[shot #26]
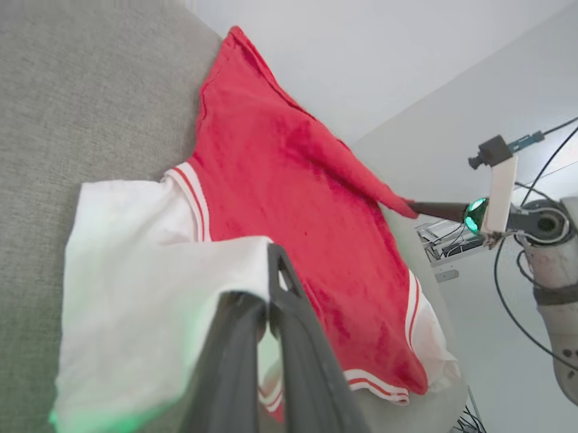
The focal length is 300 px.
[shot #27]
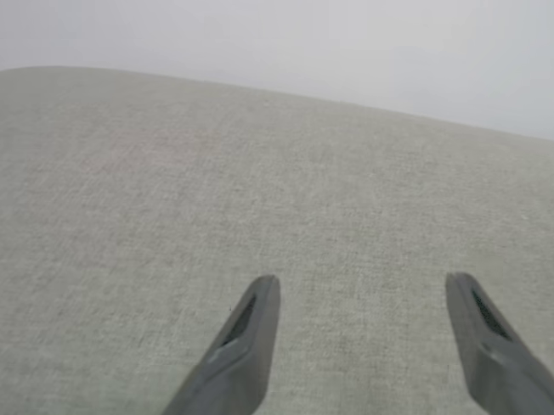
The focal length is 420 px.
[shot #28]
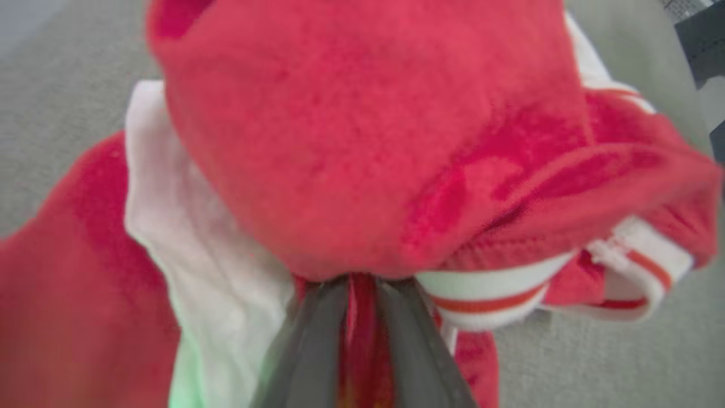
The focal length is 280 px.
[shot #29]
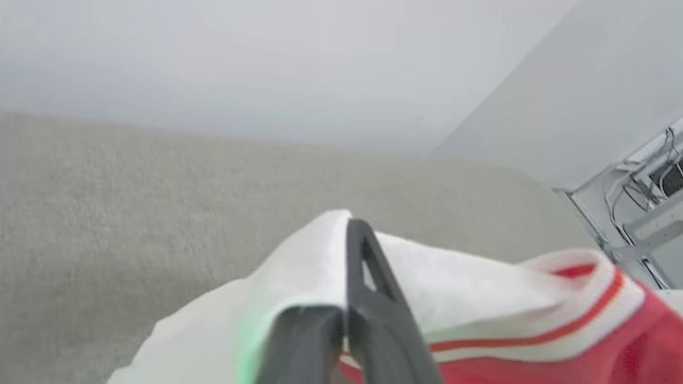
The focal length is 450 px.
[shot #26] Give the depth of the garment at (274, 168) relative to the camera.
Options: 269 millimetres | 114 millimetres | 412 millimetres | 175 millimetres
269 millimetres
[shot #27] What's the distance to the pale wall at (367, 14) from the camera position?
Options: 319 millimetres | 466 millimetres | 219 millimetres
466 millimetres
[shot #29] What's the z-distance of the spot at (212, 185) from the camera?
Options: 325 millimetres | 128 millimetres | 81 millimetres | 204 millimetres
325 millimetres
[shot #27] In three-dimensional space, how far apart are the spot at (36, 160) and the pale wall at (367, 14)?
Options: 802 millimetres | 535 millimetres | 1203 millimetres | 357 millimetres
357 millimetres
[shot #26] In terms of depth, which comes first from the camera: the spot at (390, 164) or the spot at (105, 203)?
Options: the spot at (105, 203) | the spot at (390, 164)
the spot at (105, 203)
